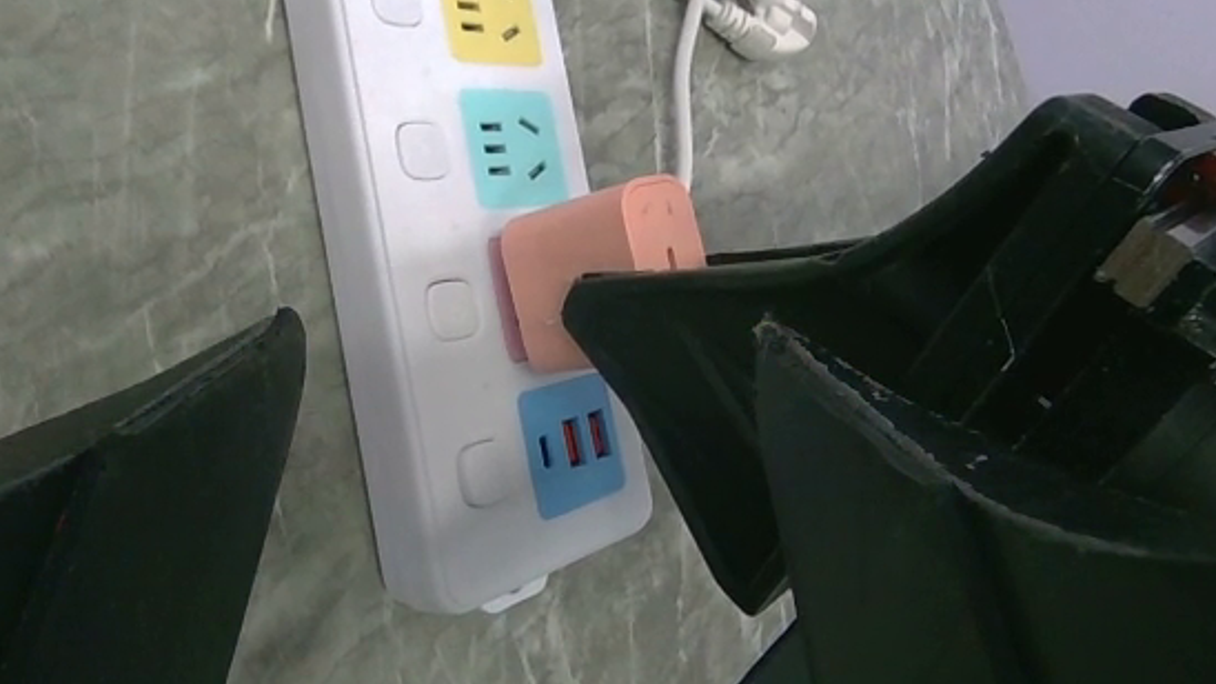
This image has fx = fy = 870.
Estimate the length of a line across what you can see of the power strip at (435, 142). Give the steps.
Real size ≈ 7.8 cm
Edges: (312, 164), (572, 118)
Apparent size = √((572 - 312)² + (164 - 118)²) = 264 px
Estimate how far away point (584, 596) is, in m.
0.27
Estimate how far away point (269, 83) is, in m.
0.23
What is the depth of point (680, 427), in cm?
17.8
